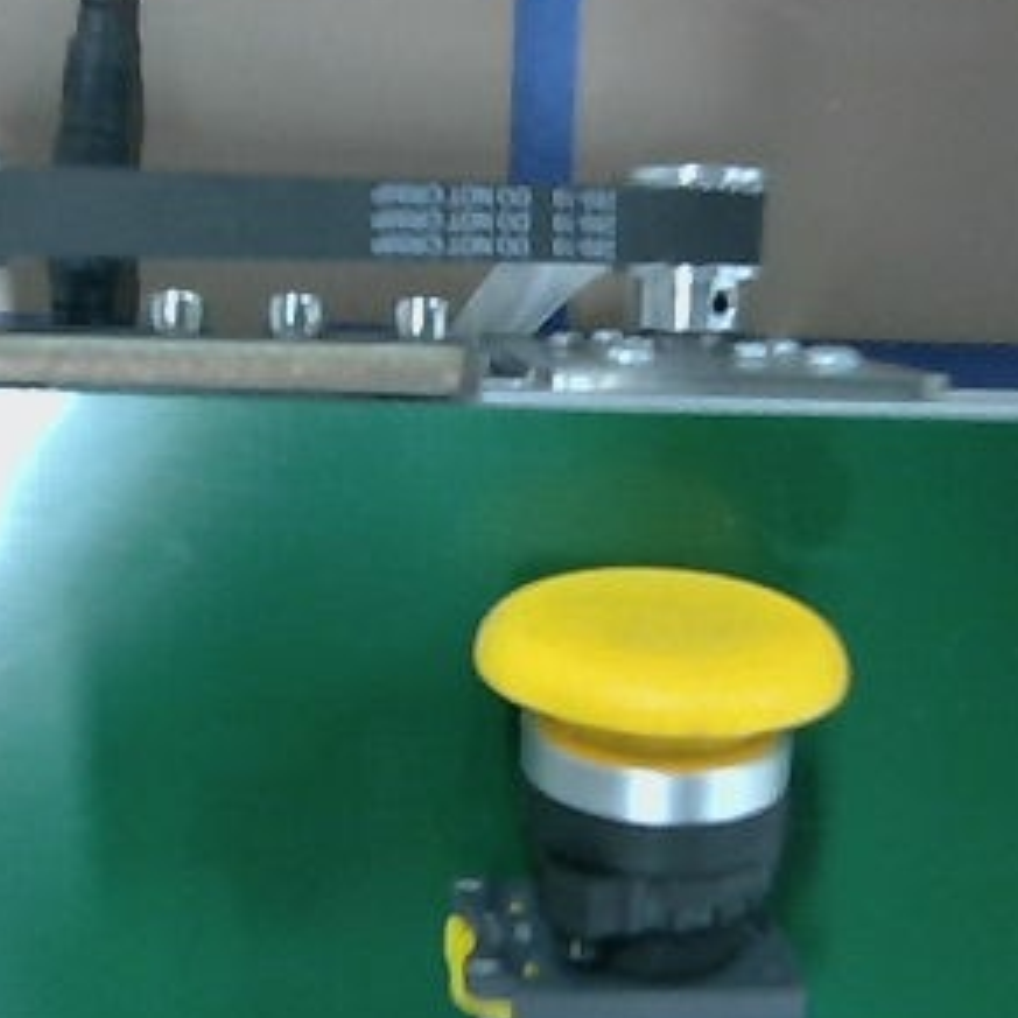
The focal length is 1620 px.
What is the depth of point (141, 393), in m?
0.183
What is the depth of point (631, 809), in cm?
17.5
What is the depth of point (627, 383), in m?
0.191
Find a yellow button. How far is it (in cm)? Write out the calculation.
Pixel: (662, 655)
Edge pixels: (477, 657), (844, 657)
Apparent span = 844 - 477 = 367 px
Physical span ≈ 4.1 cm
Distance from the camera = focal length * physical span / apparent span = 1620 * 4.1 / 367 = 18.1 cm
